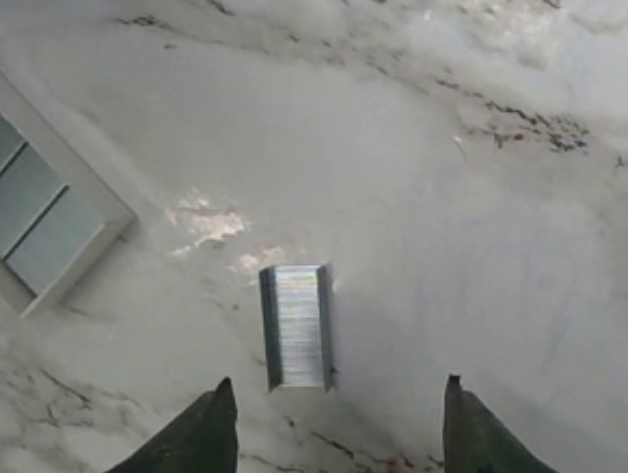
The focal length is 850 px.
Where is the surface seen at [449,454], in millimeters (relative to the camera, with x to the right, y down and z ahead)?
(25, 39, 150)

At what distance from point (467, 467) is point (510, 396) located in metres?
0.07

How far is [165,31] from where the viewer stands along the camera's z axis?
0.18 m

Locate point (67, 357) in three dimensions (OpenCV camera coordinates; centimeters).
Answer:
(-5.6, 2.8, 19.7)

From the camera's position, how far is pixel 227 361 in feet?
0.61

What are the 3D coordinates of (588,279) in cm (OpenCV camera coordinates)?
(5.5, 0.9, 16.6)

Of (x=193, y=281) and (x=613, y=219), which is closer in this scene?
(x=613, y=219)

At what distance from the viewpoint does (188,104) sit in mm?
183

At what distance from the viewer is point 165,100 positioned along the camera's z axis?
184 millimetres

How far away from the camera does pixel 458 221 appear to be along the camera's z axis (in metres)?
0.17

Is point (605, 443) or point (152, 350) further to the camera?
point (152, 350)

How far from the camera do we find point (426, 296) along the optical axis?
17.5 cm

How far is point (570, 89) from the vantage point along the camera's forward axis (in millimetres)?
163

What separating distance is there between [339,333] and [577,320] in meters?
0.05

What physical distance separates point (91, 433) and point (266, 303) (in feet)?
0.18

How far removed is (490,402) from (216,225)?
69 mm

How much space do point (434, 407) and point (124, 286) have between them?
0.241ft

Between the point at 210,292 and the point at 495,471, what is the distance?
9.8 centimetres

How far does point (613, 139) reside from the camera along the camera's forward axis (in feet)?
0.53

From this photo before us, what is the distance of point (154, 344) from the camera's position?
191 millimetres

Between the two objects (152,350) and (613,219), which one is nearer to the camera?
(613,219)
